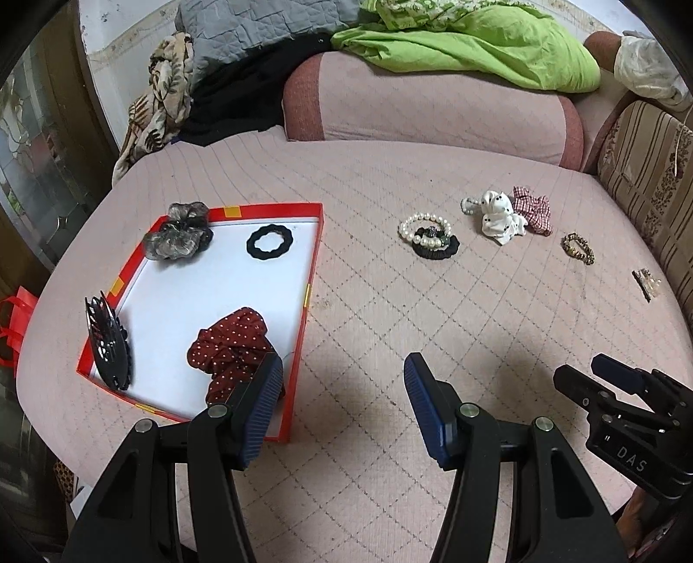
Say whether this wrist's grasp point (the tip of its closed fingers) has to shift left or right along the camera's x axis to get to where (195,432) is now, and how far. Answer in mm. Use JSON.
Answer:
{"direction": "left", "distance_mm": 44}

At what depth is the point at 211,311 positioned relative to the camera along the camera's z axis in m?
0.253

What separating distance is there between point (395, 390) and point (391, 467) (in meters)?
0.064

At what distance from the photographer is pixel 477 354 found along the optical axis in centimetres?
22.0

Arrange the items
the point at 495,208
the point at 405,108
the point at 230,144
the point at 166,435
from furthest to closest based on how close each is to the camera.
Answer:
1. the point at 230,144
2. the point at 405,108
3. the point at 495,208
4. the point at 166,435

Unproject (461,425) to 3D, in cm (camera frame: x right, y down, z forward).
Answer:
(3.5, 4.0, 6.7)

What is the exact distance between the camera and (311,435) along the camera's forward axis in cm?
18.5

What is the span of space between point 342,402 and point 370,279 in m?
0.130

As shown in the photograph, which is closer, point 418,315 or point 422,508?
point 422,508

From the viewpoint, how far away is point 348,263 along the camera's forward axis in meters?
0.293

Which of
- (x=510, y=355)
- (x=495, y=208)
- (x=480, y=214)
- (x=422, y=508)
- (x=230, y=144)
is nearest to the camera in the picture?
(x=422, y=508)

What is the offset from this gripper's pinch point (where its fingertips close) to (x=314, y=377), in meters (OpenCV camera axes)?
(-0.025, 0.039, 0.086)

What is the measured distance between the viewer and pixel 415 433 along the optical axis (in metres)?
0.182

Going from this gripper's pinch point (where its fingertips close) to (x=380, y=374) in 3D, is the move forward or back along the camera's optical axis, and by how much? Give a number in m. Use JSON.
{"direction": "forward", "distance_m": 0.085}

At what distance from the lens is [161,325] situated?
24.1 cm

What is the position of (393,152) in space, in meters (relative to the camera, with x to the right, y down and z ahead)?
(0.093, -0.264, 0.459)

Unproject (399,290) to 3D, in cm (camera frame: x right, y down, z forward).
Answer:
(5.6, 0.0, 26.9)

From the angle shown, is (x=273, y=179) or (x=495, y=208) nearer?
(x=495, y=208)

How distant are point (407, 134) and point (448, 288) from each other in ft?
1.396

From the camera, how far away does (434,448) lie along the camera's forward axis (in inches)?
2.60

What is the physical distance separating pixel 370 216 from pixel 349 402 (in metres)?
0.234

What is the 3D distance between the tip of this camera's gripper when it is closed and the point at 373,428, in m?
0.094

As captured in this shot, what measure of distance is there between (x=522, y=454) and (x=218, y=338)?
0.712 feet

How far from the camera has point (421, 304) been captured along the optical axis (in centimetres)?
25.7

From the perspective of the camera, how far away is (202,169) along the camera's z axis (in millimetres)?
464

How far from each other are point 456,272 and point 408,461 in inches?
7.97
